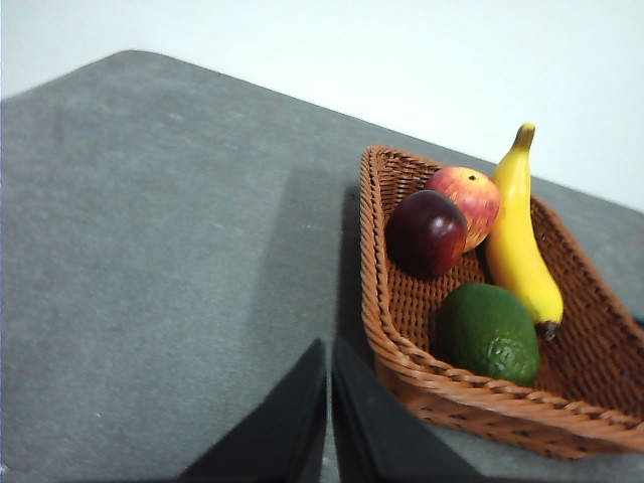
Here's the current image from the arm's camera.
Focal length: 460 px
the brown wicker basket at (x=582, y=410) relative offset (hand frame): Right by 4.8 inches, down by 3.3 inches, forward by 3.0 inches
the banana L/R of the gripper: Right
fingertips → the dark red-purple fruit: 9.1 inches
forward distance from the gripper tips along the gripper's pointing direction to the banana: 9.3 inches
